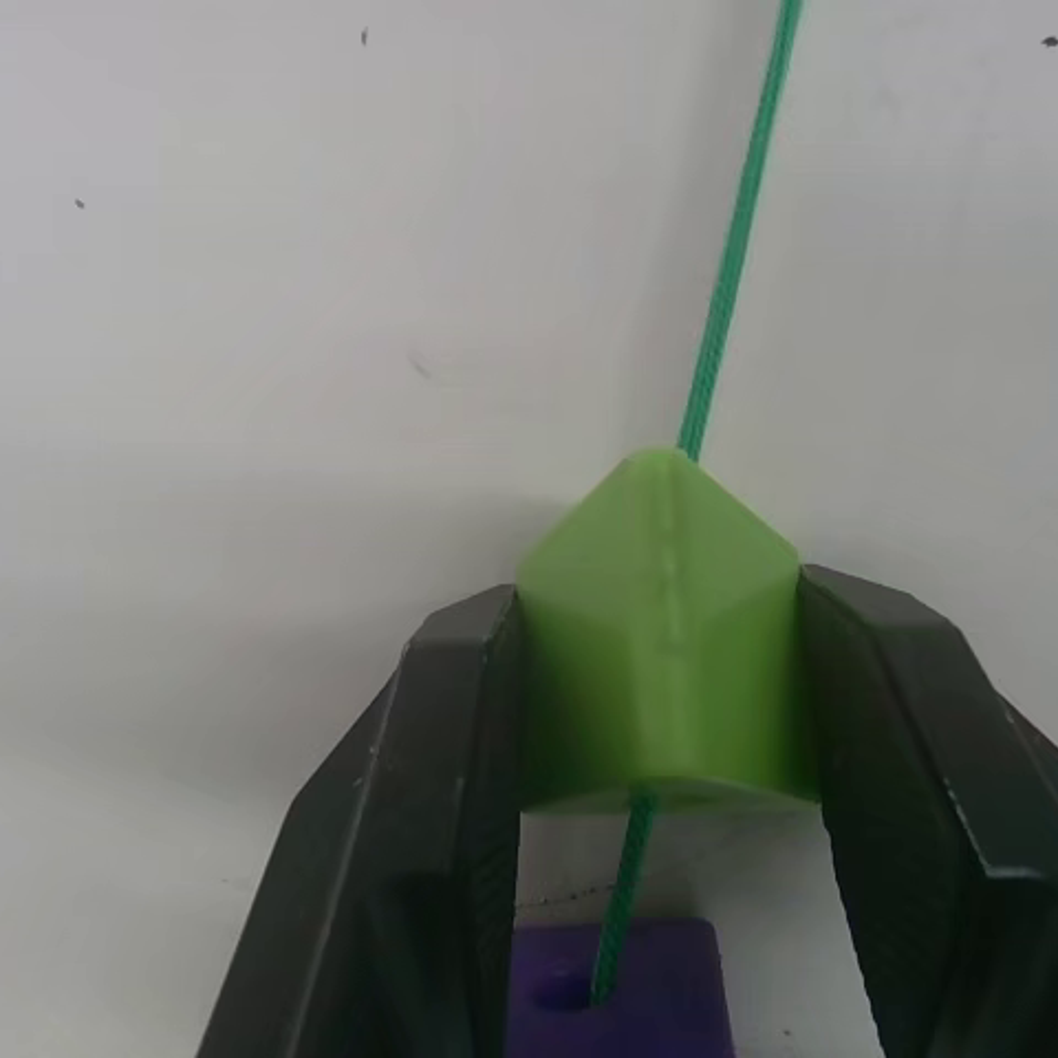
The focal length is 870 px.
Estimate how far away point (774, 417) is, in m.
0.105
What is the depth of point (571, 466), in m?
0.106
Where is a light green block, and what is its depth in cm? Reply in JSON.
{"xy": [657, 594], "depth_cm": 7.9}
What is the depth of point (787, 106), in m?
0.110
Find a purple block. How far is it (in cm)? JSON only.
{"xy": [666, 1012], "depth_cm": 8.6}
